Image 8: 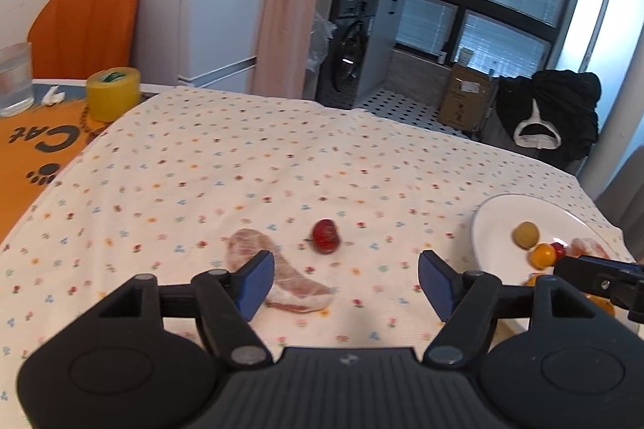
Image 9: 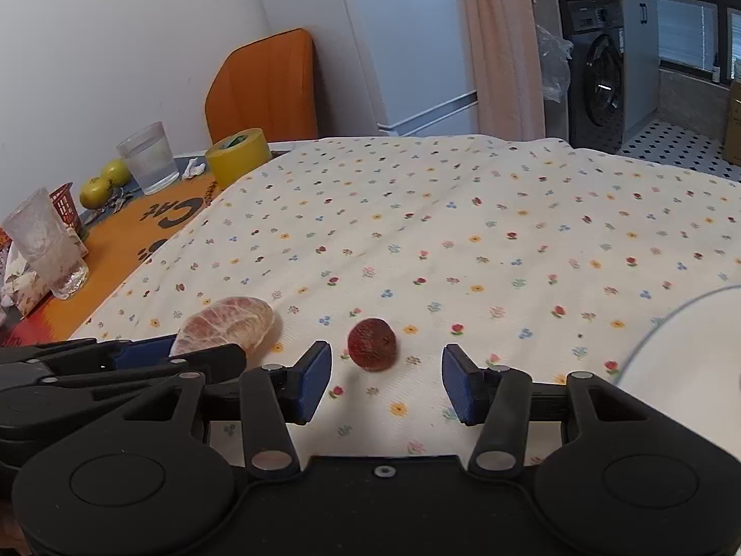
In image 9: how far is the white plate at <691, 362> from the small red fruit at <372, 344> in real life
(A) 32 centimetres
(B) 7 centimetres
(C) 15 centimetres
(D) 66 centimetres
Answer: C
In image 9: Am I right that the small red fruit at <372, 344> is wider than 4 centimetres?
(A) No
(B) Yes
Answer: A
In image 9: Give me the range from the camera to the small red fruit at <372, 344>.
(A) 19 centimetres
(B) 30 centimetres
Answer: A
